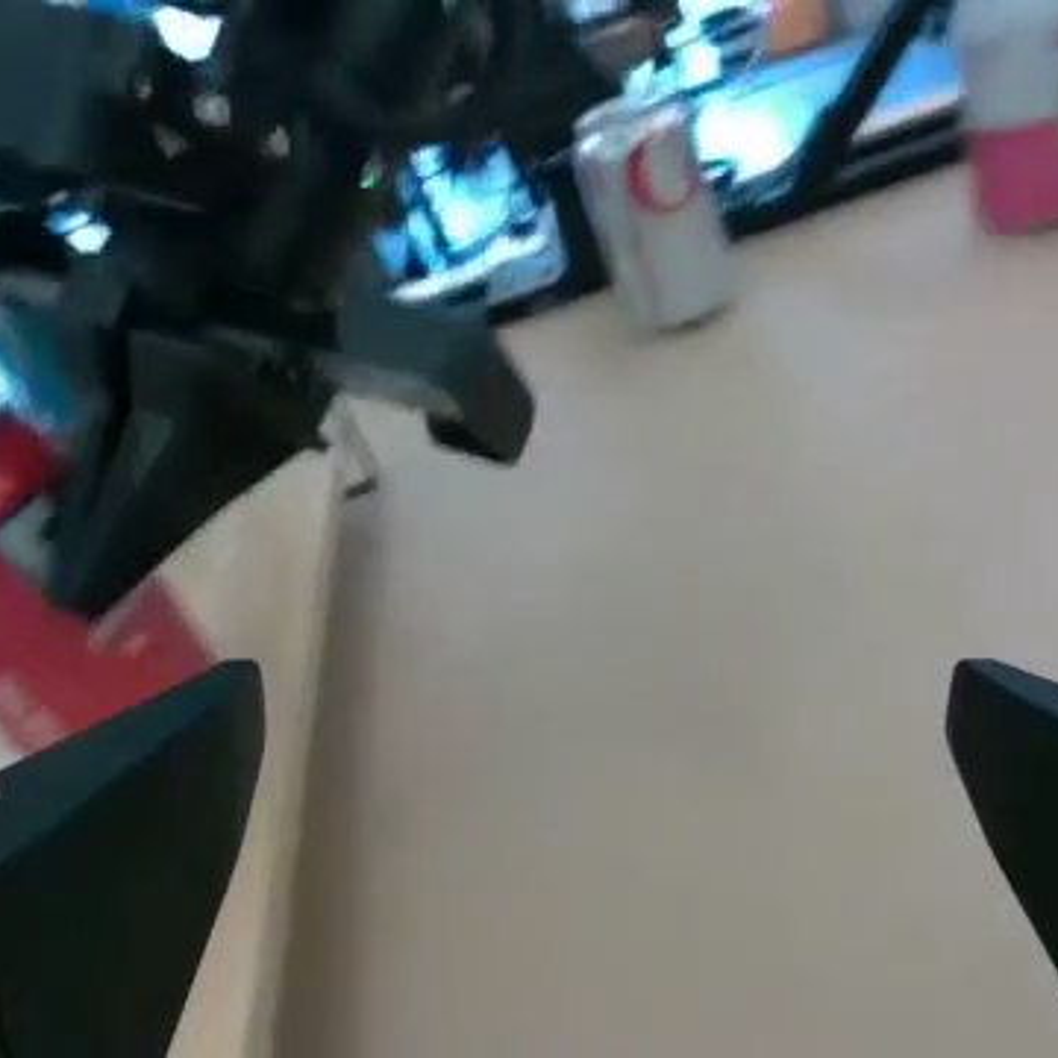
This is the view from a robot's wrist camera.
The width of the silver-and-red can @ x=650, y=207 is 64 millimetres.
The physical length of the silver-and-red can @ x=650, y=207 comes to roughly 126 millimetres.
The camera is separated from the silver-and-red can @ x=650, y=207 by 520 millimetres.
